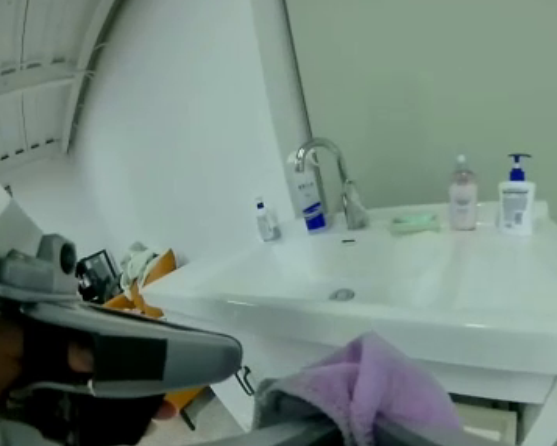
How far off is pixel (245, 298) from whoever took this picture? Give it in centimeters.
Roughly 34.7 cm from the viewpoint.
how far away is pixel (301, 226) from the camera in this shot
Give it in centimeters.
It's about 80.5 cm away.
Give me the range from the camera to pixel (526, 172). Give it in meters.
Looks like 0.490 m.
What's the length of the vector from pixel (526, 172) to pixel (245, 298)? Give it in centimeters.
Estimated: 85.7 cm.
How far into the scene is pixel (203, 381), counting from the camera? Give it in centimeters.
It's 10.4 cm away.
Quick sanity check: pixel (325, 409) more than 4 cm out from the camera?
yes
